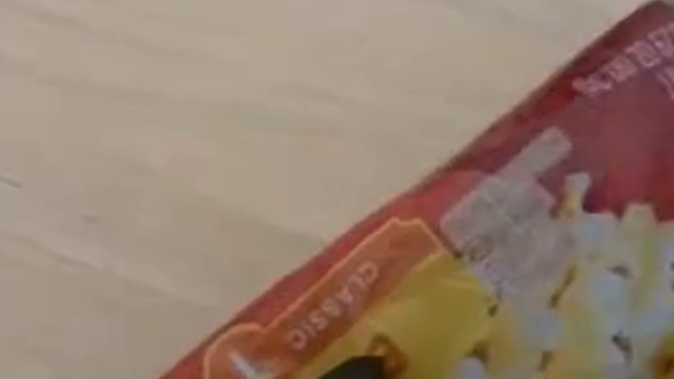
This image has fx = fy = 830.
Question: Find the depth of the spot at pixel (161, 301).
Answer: 0.112 meters.

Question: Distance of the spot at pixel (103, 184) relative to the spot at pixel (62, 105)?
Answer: 0.014 meters.

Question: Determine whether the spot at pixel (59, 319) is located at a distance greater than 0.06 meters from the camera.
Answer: Yes.

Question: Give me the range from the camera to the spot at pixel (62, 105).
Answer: 0.124 meters.

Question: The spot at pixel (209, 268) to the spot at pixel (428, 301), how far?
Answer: 0.031 meters.

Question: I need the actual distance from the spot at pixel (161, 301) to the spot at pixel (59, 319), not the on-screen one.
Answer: 0.014 meters.

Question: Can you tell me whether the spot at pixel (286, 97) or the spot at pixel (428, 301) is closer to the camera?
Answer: The spot at pixel (428, 301).

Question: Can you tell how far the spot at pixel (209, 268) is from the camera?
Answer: 0.112 meters.

